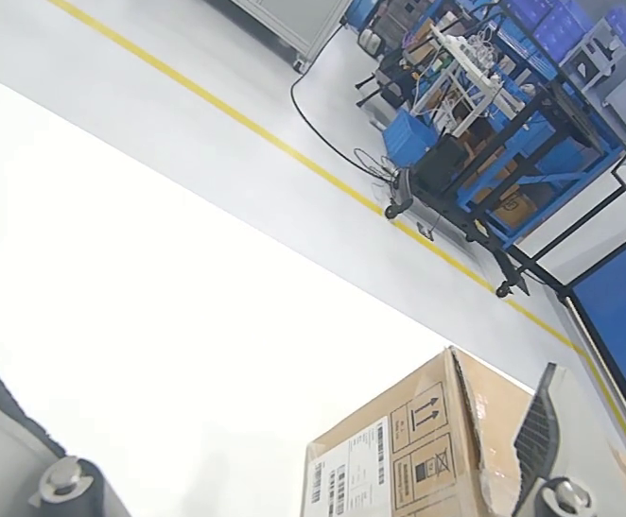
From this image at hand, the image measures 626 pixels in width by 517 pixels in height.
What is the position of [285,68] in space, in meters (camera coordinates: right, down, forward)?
(-0.183, -1.243, 3.273)

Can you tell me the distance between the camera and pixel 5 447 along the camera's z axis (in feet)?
0.242

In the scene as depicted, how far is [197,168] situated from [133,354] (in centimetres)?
159.9

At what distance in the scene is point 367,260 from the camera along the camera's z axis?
215.6 centimetres

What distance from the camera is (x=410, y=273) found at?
2.330 metres

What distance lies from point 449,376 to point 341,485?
11.2 cm

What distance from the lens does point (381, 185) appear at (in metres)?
2.926

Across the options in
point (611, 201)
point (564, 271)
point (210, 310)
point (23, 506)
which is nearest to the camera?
point (23, 506)

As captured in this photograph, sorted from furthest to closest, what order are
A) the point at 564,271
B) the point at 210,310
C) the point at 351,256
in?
the point at 564,271
the point at 351,256
the point at 210,310

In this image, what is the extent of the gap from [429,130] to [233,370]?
335.1cm

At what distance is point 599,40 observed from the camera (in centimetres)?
223.4

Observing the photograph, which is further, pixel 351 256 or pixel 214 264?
pixel 351 256

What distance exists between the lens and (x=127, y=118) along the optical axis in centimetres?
180.0

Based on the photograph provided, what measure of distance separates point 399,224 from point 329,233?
2.292ft

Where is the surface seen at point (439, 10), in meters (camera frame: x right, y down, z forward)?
(1.247, -2.418, 4.874)

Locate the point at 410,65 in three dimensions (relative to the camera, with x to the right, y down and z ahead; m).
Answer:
(0.890, -1.728, 4.441)

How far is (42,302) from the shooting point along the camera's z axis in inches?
12.66

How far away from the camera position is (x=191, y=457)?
11.91 inches

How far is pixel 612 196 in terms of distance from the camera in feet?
10.264

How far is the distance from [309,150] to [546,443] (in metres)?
2.603

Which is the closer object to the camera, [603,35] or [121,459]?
[121,459]

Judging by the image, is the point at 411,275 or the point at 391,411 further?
the point at 411,275

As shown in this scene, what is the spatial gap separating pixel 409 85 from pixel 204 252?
4.306 m
